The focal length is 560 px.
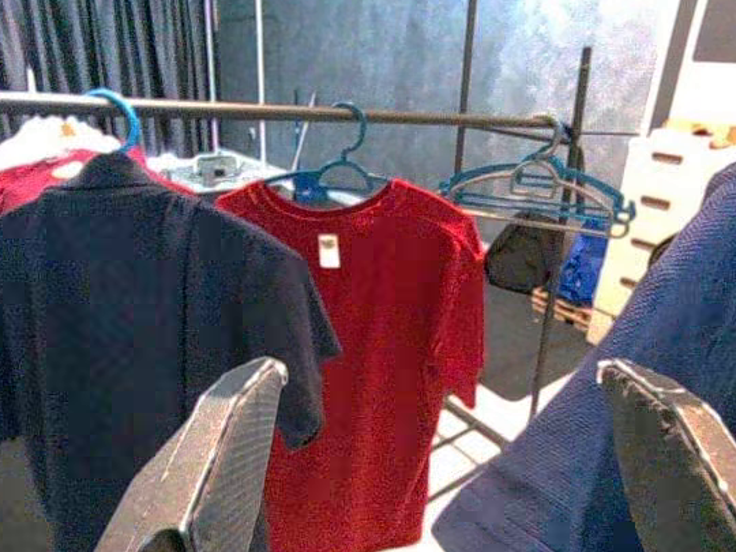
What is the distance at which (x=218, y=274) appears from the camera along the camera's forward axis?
52.3 centimetres

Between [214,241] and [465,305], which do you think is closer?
[214,241]

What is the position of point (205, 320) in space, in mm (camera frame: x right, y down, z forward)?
(-155, 43, 531)

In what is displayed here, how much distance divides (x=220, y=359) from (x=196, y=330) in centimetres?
3.7

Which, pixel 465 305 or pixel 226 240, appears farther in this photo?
pixel 465 305

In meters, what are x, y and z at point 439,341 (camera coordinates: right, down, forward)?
(0.094, 0.087, 0.723)

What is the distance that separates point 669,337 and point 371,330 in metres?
0.56

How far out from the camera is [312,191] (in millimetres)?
718

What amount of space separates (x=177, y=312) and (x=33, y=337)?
151 millimetres

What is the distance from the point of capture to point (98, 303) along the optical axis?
1.744 ft

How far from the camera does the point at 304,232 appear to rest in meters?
0.67

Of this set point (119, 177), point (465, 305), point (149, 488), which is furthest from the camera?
point (465, 305)

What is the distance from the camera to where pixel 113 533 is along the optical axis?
0.227ft

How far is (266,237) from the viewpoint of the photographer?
1.727 feet

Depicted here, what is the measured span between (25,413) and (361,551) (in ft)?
1.83

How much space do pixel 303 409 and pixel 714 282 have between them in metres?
0.43

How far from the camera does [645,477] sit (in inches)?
3.45

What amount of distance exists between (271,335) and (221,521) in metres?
0.47

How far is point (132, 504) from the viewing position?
7.2 centimetres

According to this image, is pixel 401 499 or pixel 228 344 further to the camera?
pixel 401 499

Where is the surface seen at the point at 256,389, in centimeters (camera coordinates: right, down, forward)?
(-1.9, 1.9, 9.5)

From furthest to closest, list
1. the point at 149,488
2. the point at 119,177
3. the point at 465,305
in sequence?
the point at 465,305 > the point at 119,177 > the point at 149,488

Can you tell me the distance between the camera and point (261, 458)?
95mm
